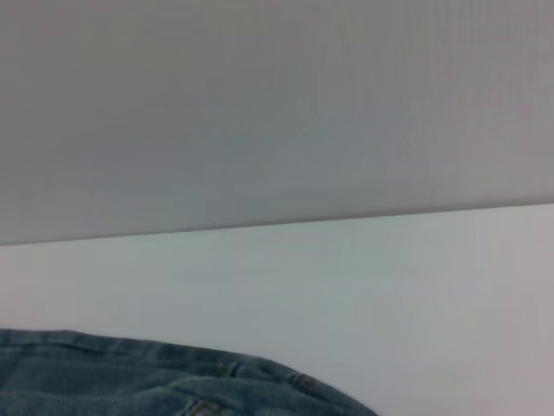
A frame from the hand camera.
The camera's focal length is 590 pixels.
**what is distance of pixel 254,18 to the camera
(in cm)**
25.3

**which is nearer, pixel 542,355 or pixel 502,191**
pixel 542,355

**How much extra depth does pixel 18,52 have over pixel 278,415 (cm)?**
4.1

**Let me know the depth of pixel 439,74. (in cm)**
26.4

